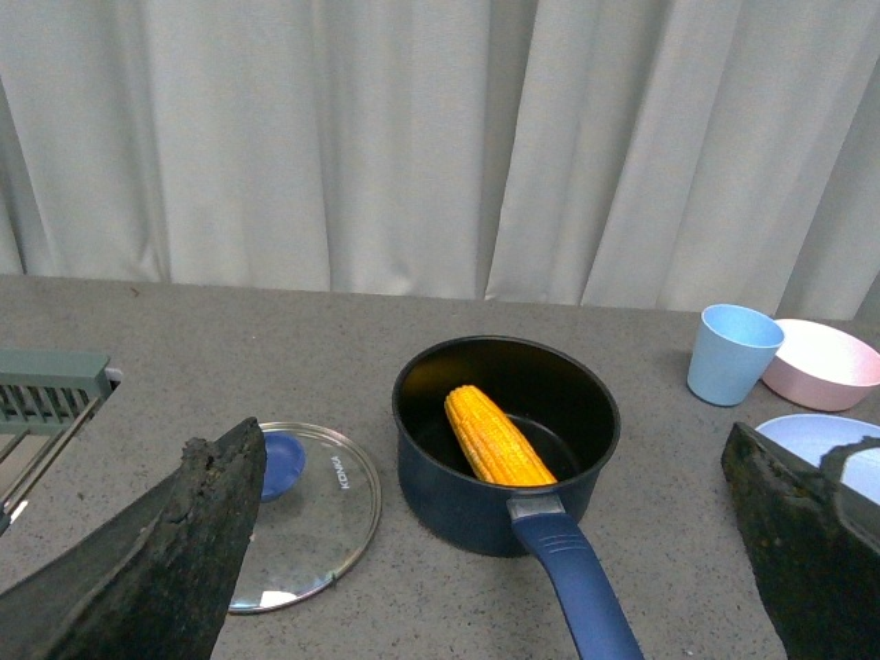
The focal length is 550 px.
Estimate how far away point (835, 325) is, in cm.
71.8
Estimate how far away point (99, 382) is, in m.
0.55
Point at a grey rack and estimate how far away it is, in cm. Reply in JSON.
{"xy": [48, 391], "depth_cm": 55.5}
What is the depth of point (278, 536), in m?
0.40
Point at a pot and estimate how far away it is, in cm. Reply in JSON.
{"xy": [455, 481], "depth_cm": 35.3}
